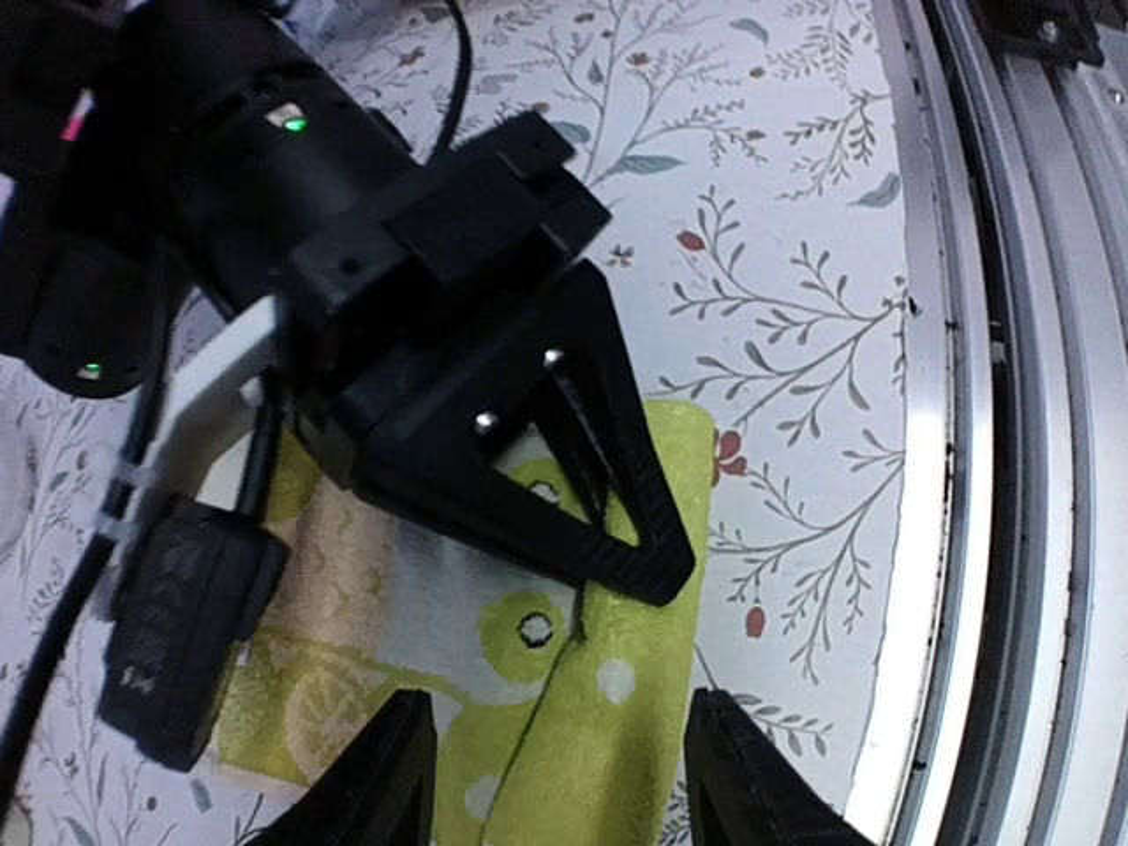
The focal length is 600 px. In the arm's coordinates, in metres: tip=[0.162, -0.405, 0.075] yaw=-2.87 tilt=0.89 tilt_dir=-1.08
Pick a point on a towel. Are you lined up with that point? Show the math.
Towel: at (557, 686)
Spot straight below the gripper: (601, 705)
Gap right in the picture ~ -0.011 m
Gap up in the picture ~ 0.004 m
Picture right, in the arm's axes = (cos(yaw), sin(yaw)) = (cos(-2.87), sin(-2.87)) = (-0.963, -0.268)
Picture up, in the arm's axes = (-sin(yaw), cos(yaw)) = (0.268, -0.963)
Move = gap right * picture right + gap up * picture up = -0.011 * (-0.963, -0.268) + 0.004 * (0.268, -0.963) = (0.012, -0.001) m
Target = tip + move = (0.162, -0.405) + (0.012, -0.001) = (0.174, -0.406) m
Length of the move = sqrt(0.012**2 + (-0.001)**2) = 0.012 m
Lined up (within 0.02 m)? 0.012 < 0.02, so yes
